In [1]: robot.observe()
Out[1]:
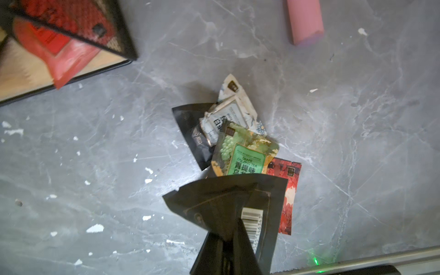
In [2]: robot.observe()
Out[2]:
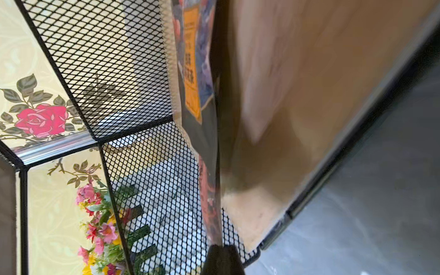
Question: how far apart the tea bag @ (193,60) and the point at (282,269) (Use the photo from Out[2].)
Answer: 15.0 cm

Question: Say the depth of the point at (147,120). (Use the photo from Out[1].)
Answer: 17.9 cm

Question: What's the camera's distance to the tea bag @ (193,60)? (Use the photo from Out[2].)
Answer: 11.1 cm

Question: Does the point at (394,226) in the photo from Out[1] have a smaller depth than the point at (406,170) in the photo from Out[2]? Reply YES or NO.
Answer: NO

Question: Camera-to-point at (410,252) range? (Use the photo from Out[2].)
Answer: 7.1 cm

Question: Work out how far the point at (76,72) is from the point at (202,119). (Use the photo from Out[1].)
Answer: 12.6 cm

